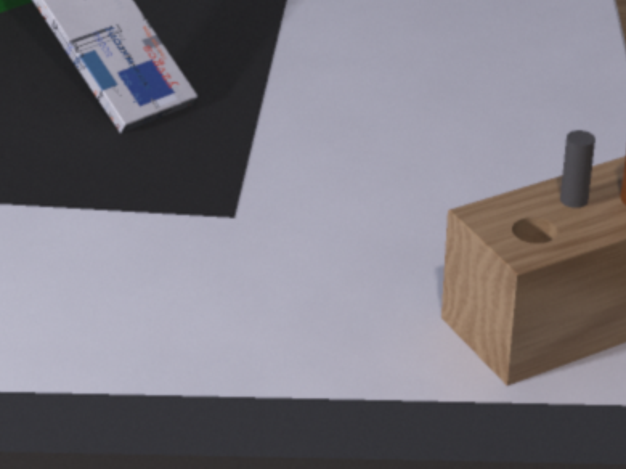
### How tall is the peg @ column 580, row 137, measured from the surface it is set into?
30mm

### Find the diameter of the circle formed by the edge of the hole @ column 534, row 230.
18mm

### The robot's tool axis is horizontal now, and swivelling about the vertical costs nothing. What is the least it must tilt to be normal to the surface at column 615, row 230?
90°

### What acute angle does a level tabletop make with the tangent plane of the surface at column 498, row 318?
90°

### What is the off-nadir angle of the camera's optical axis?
55°

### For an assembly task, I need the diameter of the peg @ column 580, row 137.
12mm

